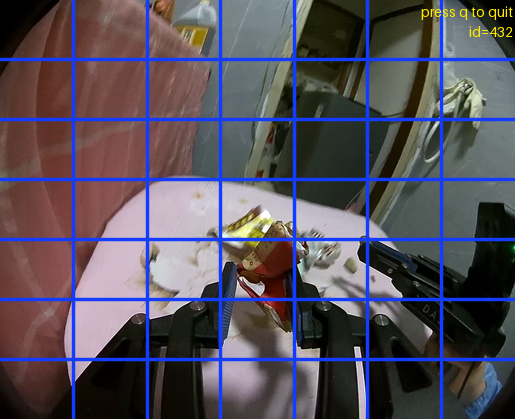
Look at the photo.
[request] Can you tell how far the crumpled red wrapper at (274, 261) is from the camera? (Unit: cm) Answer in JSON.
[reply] {"result_cm": 10.5}
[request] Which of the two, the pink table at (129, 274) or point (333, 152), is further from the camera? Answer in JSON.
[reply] {"result": "point (333, 152)"}
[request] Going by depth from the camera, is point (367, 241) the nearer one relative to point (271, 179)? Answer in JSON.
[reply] {"result": true}
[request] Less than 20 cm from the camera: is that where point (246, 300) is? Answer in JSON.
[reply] {"result": true}
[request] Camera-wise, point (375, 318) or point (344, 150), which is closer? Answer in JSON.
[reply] {"result": "point (375, 318)"}
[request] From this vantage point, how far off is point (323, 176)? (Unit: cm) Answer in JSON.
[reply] {"result_cm": 115.3}
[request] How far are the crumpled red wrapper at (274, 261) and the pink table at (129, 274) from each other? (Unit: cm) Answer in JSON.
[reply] {"result_cm": 12.6}
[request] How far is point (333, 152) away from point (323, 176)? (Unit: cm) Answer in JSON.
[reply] {"result_cm": 16.1}
